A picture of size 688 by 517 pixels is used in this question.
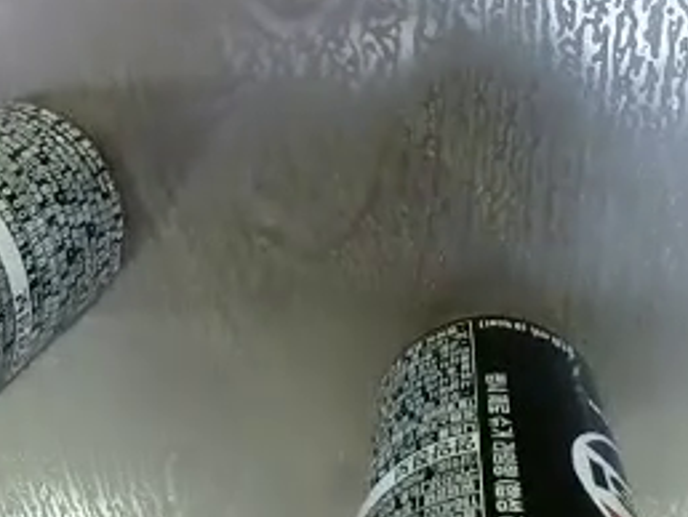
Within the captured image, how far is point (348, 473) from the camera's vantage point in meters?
0.232

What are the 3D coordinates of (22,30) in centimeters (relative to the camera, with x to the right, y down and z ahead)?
(-7.3, -5.2, 20.6)

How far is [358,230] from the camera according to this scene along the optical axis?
8.34 inches

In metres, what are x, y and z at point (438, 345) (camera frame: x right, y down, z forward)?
(0.020, 0.018, 0.202)

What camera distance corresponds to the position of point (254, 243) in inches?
8.49

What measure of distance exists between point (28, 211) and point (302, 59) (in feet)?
0.222

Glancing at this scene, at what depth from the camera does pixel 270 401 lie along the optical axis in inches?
8.98

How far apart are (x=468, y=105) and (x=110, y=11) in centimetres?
8.0

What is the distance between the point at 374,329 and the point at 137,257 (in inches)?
2.26

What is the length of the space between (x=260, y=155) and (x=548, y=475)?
99 mm

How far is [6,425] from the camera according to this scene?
0.786ft

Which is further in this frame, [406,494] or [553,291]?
[553,291]

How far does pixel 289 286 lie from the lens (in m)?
0.218

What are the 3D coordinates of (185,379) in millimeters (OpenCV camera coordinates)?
(-39, 29, 228)

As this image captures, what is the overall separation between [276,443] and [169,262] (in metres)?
0.052

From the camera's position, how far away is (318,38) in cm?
19.9

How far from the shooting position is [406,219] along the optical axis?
0.210 meters

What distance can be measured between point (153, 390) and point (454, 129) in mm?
96

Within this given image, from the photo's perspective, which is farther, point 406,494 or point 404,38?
point 404,38

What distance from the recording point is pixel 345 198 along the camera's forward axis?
0.689ft
